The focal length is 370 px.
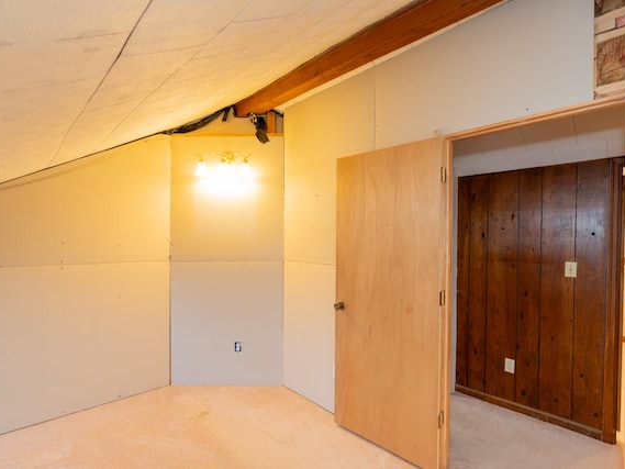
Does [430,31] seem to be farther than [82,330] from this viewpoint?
No

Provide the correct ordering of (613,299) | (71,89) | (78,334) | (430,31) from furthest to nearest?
(78,334) > (613,299) > (430,31) > (71,89)

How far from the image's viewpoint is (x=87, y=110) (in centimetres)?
154

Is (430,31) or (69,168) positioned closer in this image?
(430,31)

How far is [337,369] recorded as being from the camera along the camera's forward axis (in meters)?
2.69

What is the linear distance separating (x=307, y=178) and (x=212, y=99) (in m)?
0.97

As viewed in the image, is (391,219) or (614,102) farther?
(391,219)

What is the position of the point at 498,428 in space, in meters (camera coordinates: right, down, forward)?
(1.36, 1.43, 2.68)

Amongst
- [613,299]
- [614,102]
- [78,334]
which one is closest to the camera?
[614,102]

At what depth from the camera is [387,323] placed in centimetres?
235

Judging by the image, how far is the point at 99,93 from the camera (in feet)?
4.52

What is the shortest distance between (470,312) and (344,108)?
2.09 metres

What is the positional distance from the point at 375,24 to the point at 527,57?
2.94 ft

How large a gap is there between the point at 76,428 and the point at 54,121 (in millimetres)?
2268

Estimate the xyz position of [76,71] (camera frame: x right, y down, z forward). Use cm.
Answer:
(-68, -47, 109)

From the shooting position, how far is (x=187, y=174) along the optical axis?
11.3ft

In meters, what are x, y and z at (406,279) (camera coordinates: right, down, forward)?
(0.58, 0.27, 2.24)

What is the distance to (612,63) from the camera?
1.53m

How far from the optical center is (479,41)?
1972mm

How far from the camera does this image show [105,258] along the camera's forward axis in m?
3.10

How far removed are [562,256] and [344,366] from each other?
1832 mm

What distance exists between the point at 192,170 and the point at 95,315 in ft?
4.78

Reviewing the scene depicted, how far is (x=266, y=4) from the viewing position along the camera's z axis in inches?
47.3
